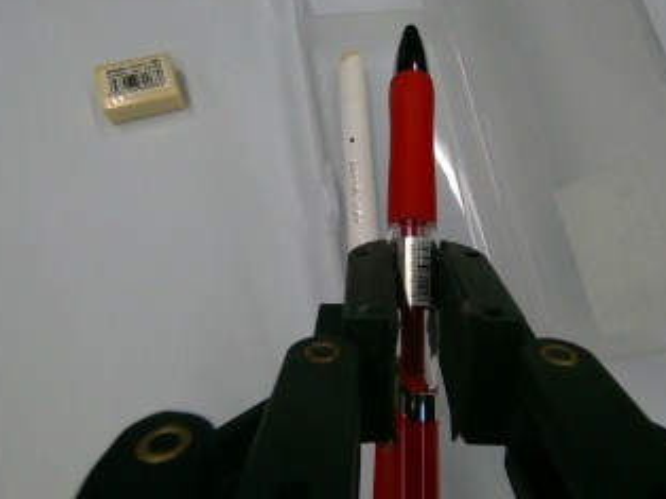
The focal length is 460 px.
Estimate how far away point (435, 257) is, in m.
0.089
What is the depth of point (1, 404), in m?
0.167
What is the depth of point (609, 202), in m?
0.157
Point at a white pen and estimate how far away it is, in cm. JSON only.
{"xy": [361, 221], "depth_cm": 19.4}
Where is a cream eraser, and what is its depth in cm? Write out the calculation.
Location: (136, 85)
Endpoints: (98, 96), (177, 79)
Span in pixels = √((177 - 98)² + (96 - 79)²) = 81 px
True span ≈ 3.3 cm
Depth = focal length · true span / span in pixels = 460 · 3.3 / 81 = 18.7 cm
